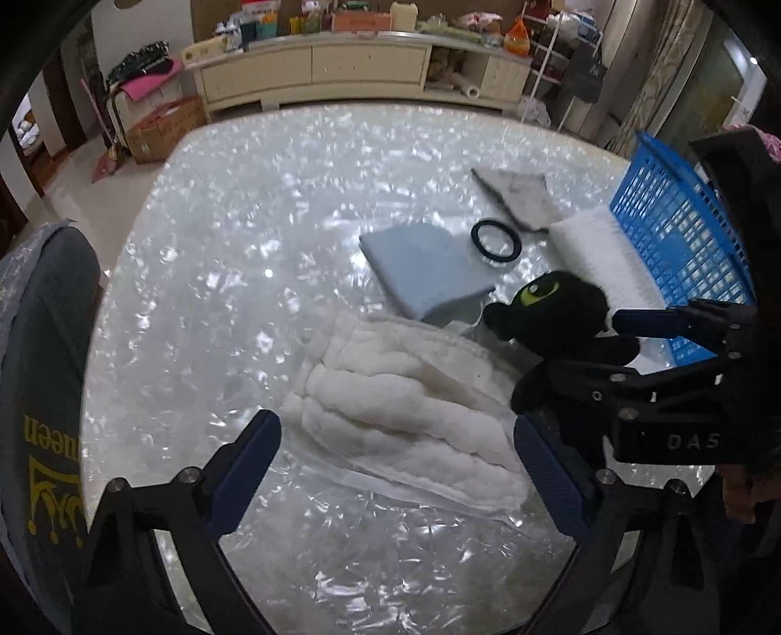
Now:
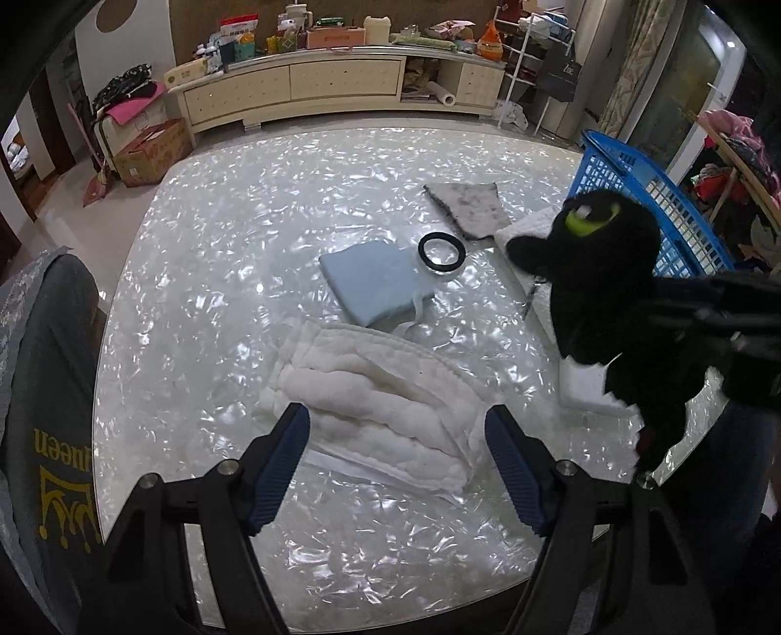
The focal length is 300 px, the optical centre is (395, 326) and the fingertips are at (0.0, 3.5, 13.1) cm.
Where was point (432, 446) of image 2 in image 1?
[494, 462]
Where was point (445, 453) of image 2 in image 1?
[508, 469]
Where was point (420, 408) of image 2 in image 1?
[483, 418]
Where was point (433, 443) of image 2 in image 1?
[495, 459]
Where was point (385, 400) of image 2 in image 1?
[443, 409]
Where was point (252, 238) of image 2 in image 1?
[277, 210]
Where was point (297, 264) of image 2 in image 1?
[332, 242]
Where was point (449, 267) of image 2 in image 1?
[504, 259]
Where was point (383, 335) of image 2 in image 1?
[434, 330]
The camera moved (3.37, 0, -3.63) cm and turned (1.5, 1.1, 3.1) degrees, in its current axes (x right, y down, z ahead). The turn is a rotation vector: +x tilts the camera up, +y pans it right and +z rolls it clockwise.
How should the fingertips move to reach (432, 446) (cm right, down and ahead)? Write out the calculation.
In image 1: (494, 462)
Lens distortion: too large to triangulate
Depth by eye ≈ 18.9 cm
Right of the camera ≈ 2.5 cm
Down from the camera ≈ 8.0 cm
Offset = (right, down, depth) − fingertips = (2.5, 8.0, 18.9) − (0.0, 3.5, 13.1) = (2.5, 4.5, 5.8) cm
Between the fingers? no
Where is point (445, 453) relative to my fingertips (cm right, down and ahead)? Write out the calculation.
In image 1: (508, 469)
Lens distortion: too large to triangulate
Depth by eye ≈ 18.7 cm
Right of the camera ≈ 3.4 cm
Down from the camera ≈ 8.5 cm
Offset = (right, down, depth) − fingertips = (3.4, 8.5, 18.7) − (0.0, 3.5, 13.1) = (3.4, 5.0, 5.6) cm
Between the fingers? no
